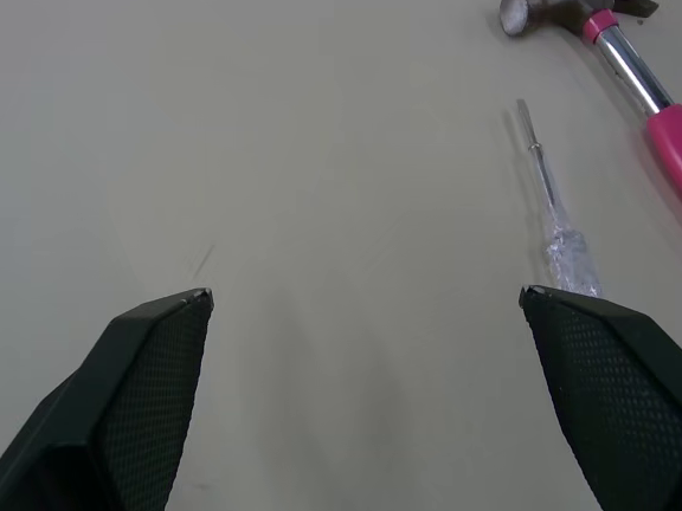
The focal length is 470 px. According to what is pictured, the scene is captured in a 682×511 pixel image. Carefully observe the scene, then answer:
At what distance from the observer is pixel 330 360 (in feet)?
0.513

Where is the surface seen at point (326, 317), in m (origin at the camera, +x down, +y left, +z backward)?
(0.022, 0.006, -0.162)

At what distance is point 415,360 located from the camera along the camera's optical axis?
0.515ft

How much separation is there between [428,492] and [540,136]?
0.151 meters

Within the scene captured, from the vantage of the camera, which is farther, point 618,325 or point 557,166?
point 557,166

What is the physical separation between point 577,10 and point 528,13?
25 millimetres

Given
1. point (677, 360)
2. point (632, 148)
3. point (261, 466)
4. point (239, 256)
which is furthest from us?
point (632, 148)

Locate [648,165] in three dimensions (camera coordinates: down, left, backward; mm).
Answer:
(-39, -130, -198)

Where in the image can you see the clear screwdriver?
(559, 234)

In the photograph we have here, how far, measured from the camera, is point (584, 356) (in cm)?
7.9

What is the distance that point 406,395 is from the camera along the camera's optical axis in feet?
0.499

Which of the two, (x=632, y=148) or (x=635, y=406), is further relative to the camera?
(x=632, y=148)

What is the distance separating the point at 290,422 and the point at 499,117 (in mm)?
153

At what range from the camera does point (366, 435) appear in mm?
146

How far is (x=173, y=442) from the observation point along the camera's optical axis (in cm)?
7.6

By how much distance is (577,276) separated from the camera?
0.173 m

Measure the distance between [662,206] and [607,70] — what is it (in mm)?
72

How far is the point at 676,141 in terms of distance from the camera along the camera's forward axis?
7.48 inches
